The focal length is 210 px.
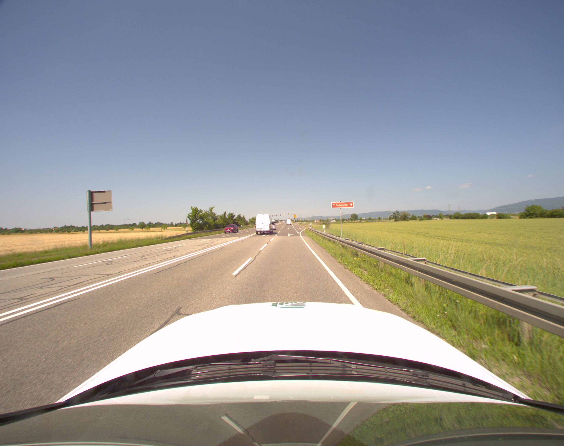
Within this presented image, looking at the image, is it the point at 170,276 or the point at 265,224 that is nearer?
the point at 170,276

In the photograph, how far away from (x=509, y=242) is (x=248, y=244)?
850 inches

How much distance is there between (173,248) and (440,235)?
29960 millimetres

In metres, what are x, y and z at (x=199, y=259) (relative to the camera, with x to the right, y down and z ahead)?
(-3.83, 1.62, 9.31)

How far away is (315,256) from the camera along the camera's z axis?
9.56 metres

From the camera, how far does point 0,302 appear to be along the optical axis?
4.36 metres

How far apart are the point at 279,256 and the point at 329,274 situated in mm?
3770

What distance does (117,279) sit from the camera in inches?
231

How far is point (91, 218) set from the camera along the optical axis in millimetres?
18839

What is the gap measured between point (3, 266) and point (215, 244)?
9.57 m

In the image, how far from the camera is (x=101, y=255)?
492 inches

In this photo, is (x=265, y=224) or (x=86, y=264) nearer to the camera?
(x=86, y=264)

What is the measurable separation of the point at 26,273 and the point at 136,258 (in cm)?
337

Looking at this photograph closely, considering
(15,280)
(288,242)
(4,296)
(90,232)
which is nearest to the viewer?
(4,296)

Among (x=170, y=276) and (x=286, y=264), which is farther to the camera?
(x=286, y=264)

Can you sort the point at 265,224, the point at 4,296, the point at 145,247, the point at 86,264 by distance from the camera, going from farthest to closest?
the point at 265,224 > the point at 145,247 > the point at 86,264 > the point at 4,296

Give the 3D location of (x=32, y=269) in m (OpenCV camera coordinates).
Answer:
(-10.54, 1.98, 8.78)

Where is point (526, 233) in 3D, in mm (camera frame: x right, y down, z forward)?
(28273, 1369, 24753)

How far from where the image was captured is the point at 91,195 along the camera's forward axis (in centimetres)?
1887

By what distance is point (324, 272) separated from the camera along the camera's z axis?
6500 millimetres

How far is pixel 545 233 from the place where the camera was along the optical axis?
23723 millimetres

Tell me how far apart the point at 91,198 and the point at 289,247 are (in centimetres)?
1898

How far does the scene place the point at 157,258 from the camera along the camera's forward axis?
9.87m
